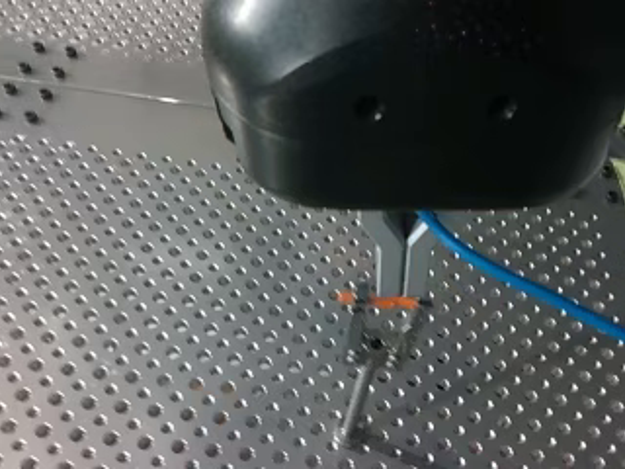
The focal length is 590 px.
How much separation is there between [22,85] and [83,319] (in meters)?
0.251

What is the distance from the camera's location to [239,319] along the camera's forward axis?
0.413 m

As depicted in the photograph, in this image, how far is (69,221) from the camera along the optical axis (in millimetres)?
456

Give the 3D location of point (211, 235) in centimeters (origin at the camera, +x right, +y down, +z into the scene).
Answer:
(-7.6, 0.1, 45.8)

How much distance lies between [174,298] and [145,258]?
41 millimetres

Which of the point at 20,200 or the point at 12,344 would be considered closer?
the point at 12,344

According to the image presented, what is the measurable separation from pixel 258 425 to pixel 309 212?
0.175m

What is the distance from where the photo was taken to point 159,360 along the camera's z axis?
392 mm

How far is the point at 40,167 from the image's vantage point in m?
0.488

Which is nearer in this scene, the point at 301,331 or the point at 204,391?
the point at 204,391

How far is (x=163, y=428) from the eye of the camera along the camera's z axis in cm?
36.8

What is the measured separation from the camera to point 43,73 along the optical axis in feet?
1.820

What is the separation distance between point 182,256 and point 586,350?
0.300 metres

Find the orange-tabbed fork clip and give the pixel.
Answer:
(381, 301)

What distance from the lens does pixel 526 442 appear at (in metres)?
0.367

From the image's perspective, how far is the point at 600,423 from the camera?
1.238 feet

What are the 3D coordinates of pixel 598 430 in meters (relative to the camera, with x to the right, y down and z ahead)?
(0.188, 0.129, 0.375)
